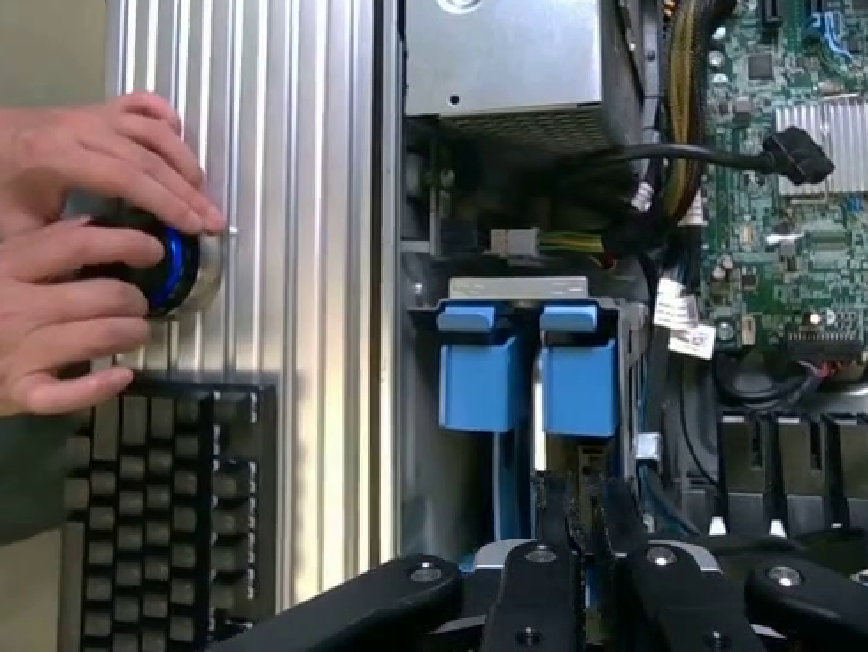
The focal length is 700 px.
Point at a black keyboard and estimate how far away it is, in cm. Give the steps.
Position in the image: (169, 532)
Edge pixels: (69, 516), (273, 516)
Span in the image = 273 - 69 = 204 px
True span ≈ 12.0 cm
Depth = focal length × true span / span in the image = 700 × 12.0 / 204 = 41.2 cm
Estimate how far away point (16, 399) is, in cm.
34.1
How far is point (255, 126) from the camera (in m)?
0.43
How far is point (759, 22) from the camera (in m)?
0.34
